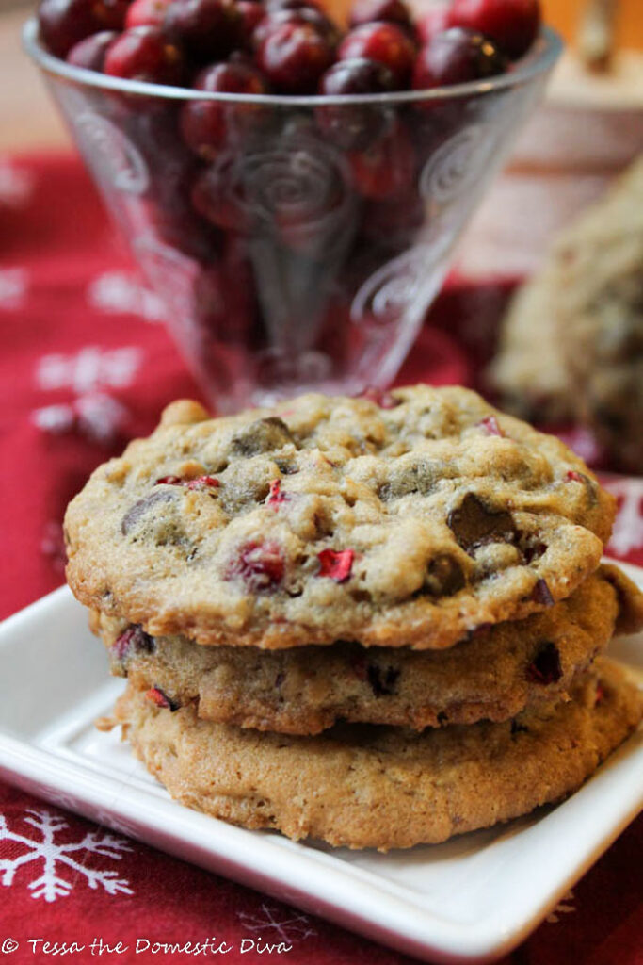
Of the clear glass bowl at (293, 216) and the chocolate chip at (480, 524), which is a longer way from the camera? It's the clear glass bowl.
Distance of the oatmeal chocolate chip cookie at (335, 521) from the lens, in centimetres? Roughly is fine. It's 23 cm away.
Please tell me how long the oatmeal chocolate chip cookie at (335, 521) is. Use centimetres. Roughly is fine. About 8 cm.
